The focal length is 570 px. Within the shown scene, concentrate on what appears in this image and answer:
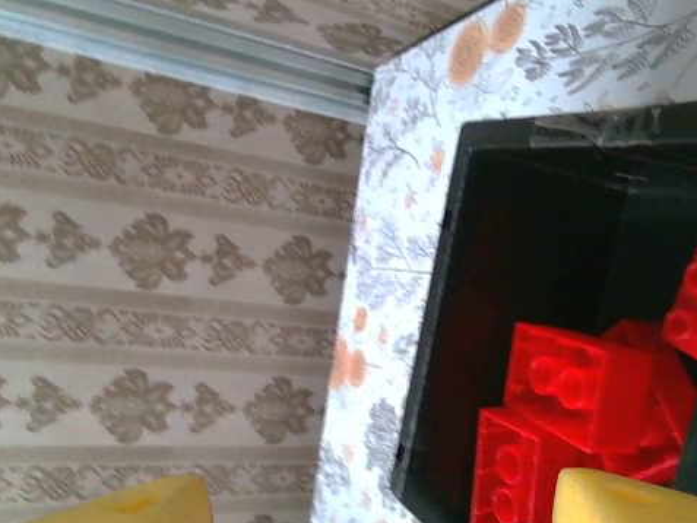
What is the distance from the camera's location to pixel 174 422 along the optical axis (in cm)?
53.5

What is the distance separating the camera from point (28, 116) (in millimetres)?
479

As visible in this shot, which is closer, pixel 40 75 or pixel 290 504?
pixel 40 75

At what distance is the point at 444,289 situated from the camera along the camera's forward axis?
0.658ft

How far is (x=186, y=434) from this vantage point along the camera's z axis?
0.54 metres

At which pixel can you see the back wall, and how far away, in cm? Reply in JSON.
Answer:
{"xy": [123, 266], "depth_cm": 51.2}

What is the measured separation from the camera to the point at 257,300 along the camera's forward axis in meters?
0.56

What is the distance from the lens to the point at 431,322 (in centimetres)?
20.4

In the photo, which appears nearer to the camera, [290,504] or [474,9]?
[474,9]

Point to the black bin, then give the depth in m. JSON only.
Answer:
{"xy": [428, 368], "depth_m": 0.204}

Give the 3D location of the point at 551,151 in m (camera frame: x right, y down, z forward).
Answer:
(0.059, -0.032, 0.162)

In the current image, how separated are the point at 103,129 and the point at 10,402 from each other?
0.24 m

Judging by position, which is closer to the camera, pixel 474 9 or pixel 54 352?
pixel 474 9

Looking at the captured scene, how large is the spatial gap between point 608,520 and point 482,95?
0.30m

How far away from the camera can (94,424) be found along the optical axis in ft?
1.67

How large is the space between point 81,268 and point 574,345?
0.44 metres

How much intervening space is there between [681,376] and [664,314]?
3.1 cm

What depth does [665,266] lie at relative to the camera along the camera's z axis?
0.662ft

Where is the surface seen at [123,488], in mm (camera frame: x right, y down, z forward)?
(-205, 208, 521)
